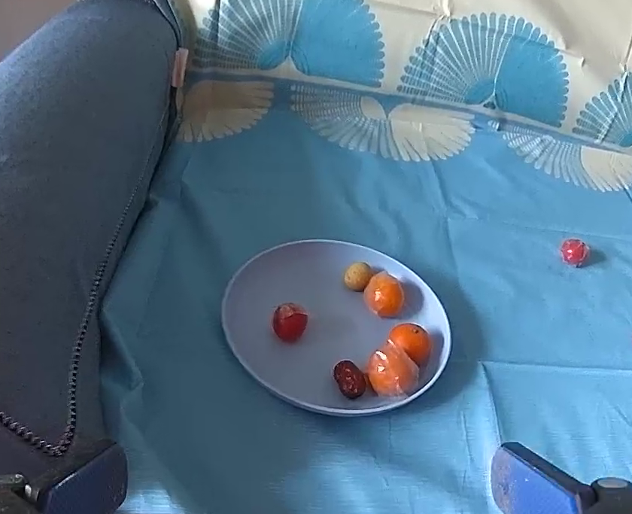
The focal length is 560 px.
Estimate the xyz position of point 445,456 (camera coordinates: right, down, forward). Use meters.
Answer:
(0.102, 0.154, 0.411)

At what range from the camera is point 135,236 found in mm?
551

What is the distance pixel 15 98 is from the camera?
0.437 meters

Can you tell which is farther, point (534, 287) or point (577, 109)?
point (577, 109)

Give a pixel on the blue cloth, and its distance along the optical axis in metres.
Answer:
(555, 395), 0.465 metres

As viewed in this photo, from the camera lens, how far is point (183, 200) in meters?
0.608

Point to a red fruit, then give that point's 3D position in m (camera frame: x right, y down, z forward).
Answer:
[574,251], at (0.299, -0.011, 0.603)

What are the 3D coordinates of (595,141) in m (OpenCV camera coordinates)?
(0.458, -0.200, 0.831)

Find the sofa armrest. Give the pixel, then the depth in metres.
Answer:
(28, 229), 0.357 metres

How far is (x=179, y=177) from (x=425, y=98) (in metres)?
0.384

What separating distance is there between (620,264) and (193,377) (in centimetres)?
52.0

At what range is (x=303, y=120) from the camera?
77.2 centimetres

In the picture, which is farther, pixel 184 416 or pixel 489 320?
pixel 489 320

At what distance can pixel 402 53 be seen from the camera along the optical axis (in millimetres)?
762

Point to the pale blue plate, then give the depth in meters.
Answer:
(269, 361), 0.450 meters

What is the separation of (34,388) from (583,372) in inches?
18.50

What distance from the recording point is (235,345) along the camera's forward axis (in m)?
0.441

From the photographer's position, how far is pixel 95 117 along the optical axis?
1.633ft

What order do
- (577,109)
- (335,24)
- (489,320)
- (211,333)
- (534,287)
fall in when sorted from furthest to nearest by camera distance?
(577,109), (335,24), (534,287), (489,320), (211,333)

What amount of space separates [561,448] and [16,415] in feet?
1.358

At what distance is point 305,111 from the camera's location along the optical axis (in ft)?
2.571
